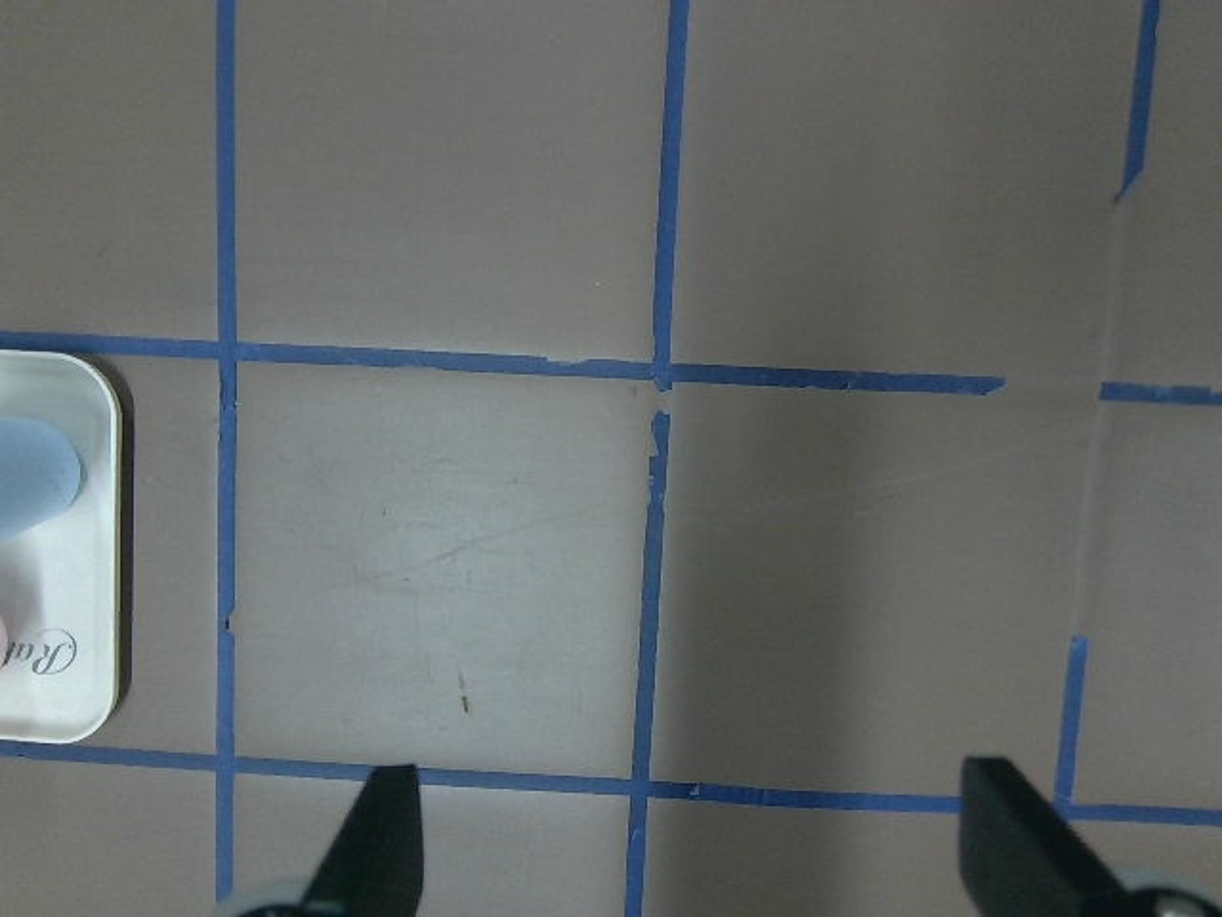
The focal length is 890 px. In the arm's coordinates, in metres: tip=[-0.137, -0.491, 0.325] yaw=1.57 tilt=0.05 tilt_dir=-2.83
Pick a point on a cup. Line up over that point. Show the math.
Cup: pixel (41, 463)
Going straight down, the gripper lands at: (653, 526)
Error right in the picture ≈ -0.320 m
Error up in the picture ≈ 0.045 m
Picture right, in the arm's axes = (cos(yaw), sin(yaw)) = (cos(1.57), sin(1.57)) = (0.001, 1.000)
Picture up, in the arm's axes = (-sin(yaw), cos(yaw)) = (-1.000, 0.001)
Move = error right × picture right + error up × picture up = -0.320 × (0.001, 1.000) + 0.045 × (-1.000, 0.001) = (-0.045, -0.320) m
New position = tip + move = (-0.137, -0.491) + (-0.045, -0.320) = (-0.182, -0.811) m
Distance to move = √((-0.045)² + (-0.320)²) = 0.323 m
Lined up already (within 0.02 m)? 0.323 ≥ 0.02, so no
